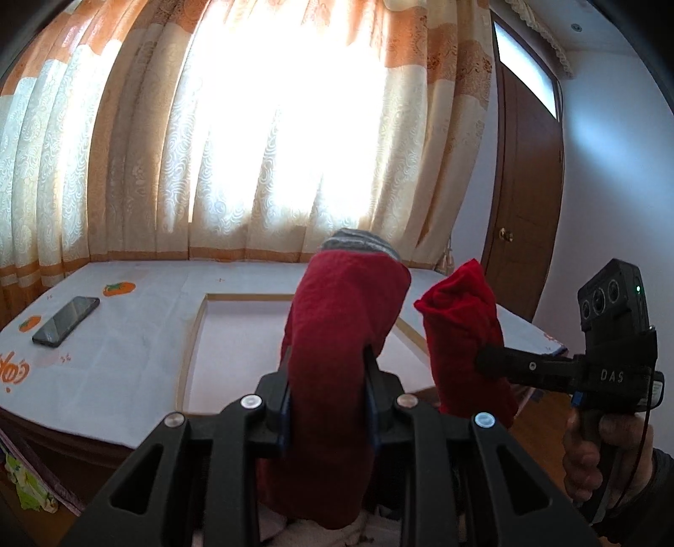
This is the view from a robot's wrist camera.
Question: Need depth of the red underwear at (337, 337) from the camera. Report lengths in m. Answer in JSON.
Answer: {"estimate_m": 0.109}

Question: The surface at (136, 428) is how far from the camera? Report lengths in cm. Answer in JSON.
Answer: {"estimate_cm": 15.0}

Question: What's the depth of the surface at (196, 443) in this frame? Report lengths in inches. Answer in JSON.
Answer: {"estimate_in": 2.8}

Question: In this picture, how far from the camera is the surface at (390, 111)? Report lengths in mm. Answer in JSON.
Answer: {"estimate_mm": 578}

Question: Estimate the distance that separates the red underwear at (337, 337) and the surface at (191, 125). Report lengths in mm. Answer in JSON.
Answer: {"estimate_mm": 598}

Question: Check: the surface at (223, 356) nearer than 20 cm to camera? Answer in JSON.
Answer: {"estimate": false}

